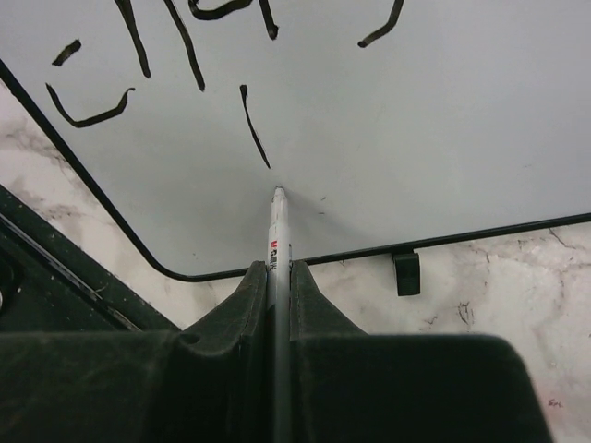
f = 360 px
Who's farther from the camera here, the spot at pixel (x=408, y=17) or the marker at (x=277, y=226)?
The marker at (x=277, y=226) is further.
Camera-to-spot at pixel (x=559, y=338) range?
0.209 meters, roughly.
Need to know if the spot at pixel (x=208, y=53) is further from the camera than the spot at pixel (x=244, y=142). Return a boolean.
false
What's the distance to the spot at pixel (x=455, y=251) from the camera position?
It's about 0.223 meters away.
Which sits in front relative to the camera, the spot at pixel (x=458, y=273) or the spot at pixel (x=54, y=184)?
The closer one is the spot at pixel (x=458, y=273).
